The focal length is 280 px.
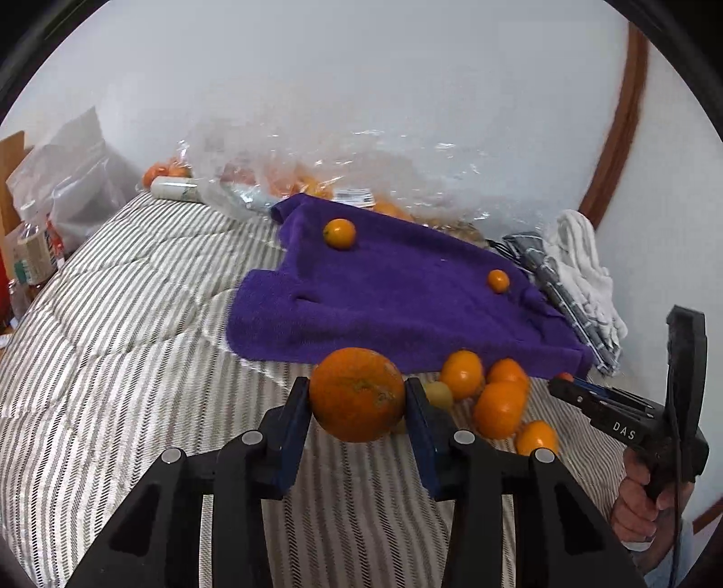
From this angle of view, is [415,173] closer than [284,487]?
No

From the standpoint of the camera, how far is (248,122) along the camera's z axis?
1.006ft

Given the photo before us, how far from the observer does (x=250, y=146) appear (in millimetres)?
307

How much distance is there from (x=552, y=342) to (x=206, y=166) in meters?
0.489

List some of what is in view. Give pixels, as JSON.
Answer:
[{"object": "striped bed", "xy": [113, 362]}]

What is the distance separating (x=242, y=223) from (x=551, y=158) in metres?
0.664

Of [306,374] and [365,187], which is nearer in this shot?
[306,374]

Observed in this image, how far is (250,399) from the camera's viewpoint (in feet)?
0.471

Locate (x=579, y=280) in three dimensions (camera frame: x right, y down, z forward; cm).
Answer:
(38.5, -5.7, 36.6)

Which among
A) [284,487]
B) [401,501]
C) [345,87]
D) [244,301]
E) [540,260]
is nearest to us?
[284,487]

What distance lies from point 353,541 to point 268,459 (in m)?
0.076

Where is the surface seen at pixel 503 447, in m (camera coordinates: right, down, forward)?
(0.108, 0.098, 0.167)

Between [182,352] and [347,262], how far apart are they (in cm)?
18.3

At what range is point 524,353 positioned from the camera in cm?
21.6

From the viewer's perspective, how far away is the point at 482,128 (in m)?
0.408

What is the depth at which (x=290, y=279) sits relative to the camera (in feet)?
0.536

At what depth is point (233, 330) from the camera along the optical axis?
155 millimetres

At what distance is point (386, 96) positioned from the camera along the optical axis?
14.10 inches
